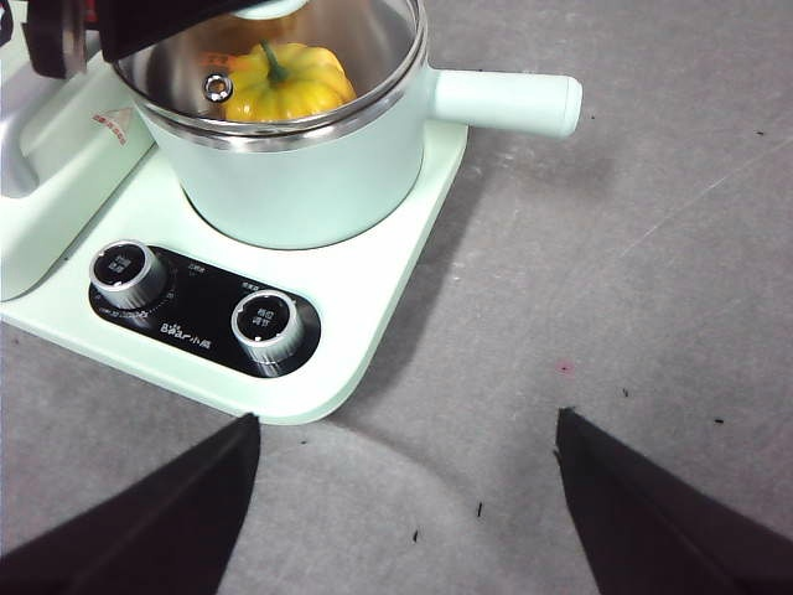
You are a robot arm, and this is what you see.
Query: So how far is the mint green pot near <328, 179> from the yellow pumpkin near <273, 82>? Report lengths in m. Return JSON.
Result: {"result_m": 0.080}
